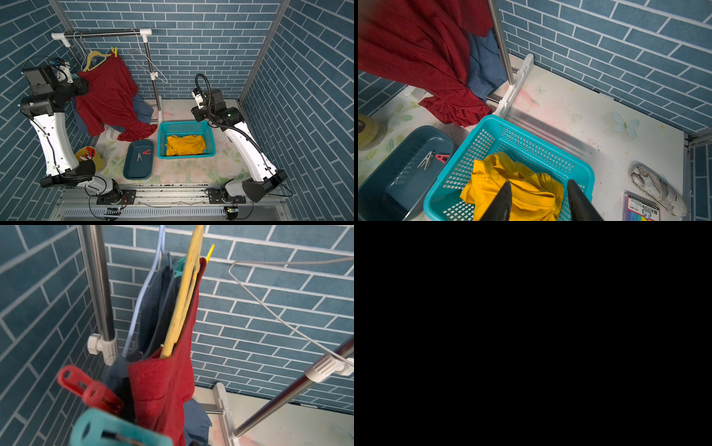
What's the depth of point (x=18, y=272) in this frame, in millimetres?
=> 210
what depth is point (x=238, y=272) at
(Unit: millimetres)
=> 435
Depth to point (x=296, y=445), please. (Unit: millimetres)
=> 614
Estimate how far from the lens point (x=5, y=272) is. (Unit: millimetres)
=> 190
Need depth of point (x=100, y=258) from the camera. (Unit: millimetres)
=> 178
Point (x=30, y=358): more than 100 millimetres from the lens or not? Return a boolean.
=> True
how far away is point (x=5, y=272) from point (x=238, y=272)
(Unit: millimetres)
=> 447
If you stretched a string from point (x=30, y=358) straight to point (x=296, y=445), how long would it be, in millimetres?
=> 826
